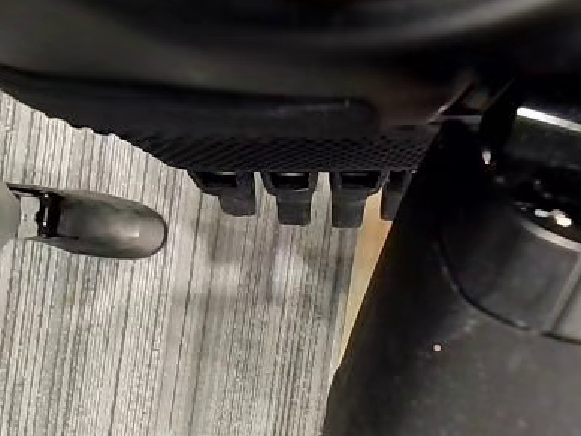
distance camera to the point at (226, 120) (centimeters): 7.1
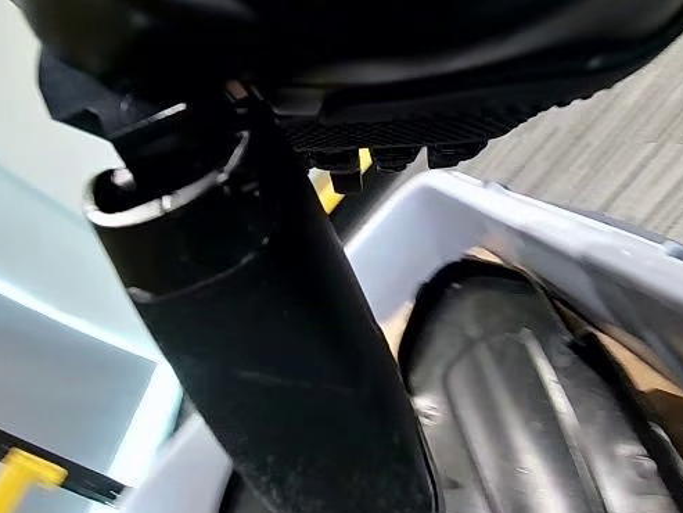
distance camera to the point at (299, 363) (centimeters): 7.4
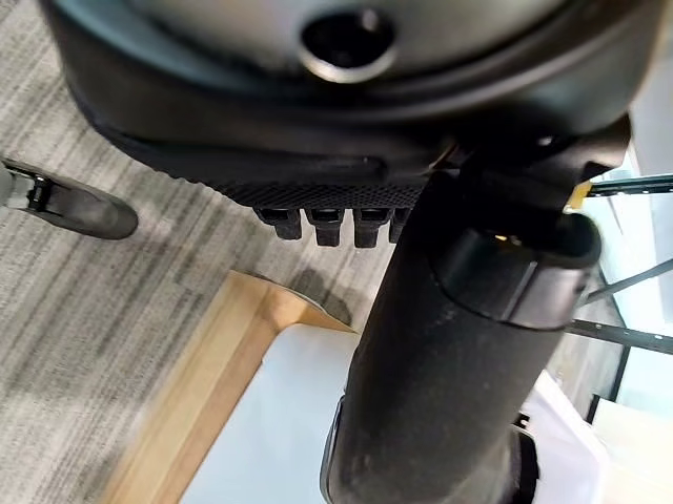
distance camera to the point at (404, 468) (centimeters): 8.0
